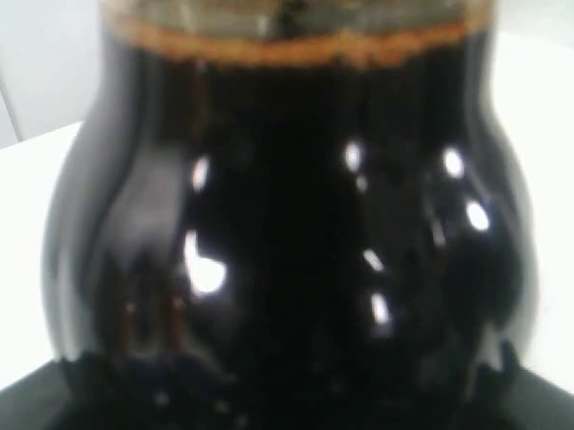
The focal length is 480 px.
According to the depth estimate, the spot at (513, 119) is 48.6 centimeters from the camera.
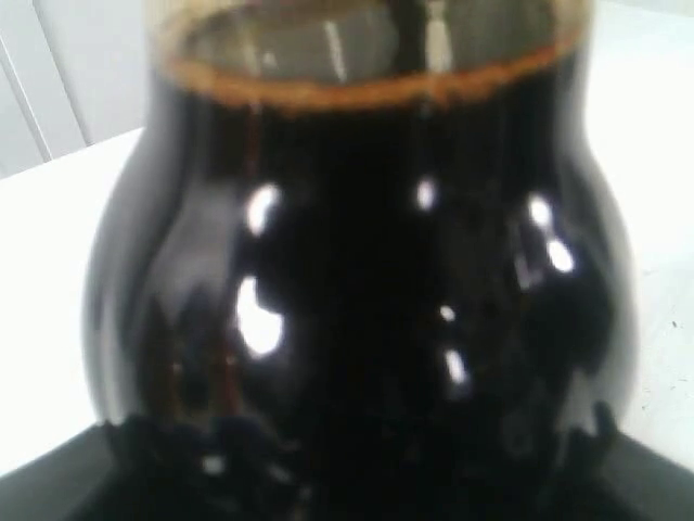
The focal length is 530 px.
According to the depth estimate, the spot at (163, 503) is 6.2 centimeters from the camera.
